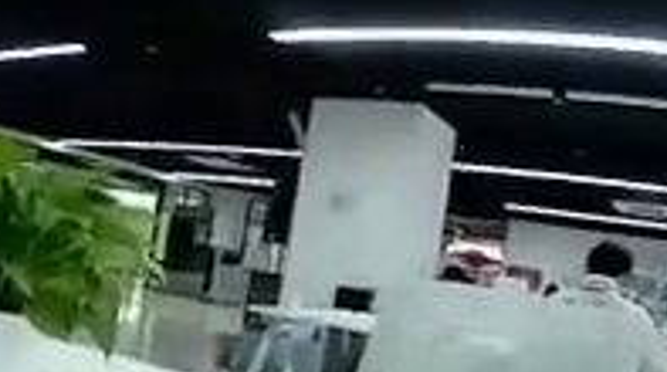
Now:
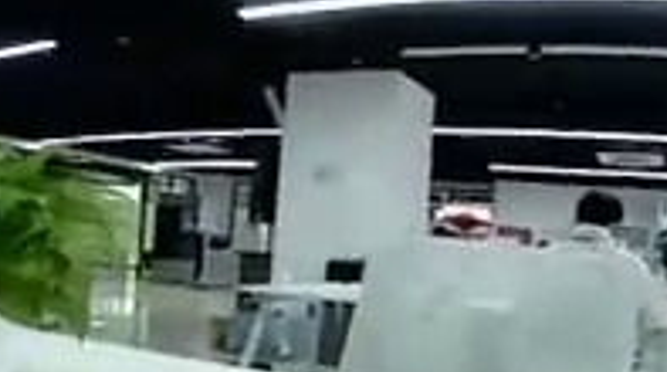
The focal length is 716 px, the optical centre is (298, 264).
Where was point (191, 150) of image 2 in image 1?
[210, 164]
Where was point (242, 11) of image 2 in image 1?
[272, 33]
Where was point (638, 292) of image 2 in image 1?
[641, 344]
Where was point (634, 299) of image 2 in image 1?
[637, 350]
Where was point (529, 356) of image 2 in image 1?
out of view
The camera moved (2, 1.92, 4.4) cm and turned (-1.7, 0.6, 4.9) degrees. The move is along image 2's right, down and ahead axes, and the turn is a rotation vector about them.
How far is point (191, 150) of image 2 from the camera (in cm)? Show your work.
In image 1: (210, 164)
Lens distortion: small
With the camera's turn undone = (210, 164) rotated by (1.7, -0.6, -4.9) degrees = (193, 150)
Disparity in x = 193 - 191 = 2 px, too small to triangulate
Depth ≈ 508.3 cm
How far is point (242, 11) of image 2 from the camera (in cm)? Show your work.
In image 1: (272, 33)
Lens distortion: too large to triangulate
Depth ≈ 432.6 cm
